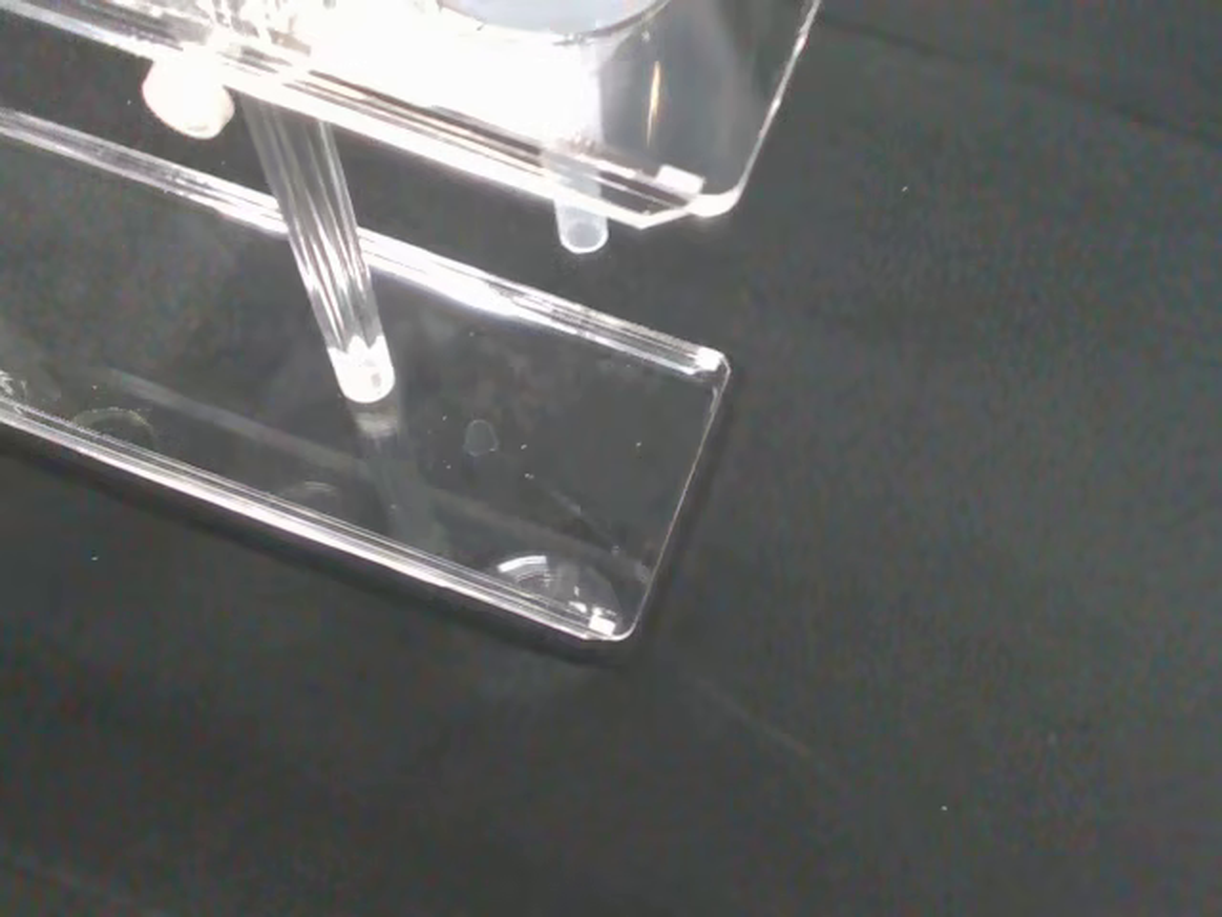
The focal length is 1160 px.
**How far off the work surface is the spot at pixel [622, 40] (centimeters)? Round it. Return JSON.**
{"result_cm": 18}

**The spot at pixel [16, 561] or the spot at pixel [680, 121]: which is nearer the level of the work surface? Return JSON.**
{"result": "spot at pixel [16, 561]"}

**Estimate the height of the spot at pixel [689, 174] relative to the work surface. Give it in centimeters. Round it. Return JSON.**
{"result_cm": 18}

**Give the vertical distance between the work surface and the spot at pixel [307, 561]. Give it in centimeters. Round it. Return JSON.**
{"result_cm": 0}

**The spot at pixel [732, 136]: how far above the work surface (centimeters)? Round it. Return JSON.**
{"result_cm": 18}

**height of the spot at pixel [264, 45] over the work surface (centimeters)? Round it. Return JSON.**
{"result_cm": 18}

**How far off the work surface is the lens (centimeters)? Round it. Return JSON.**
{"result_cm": 31}

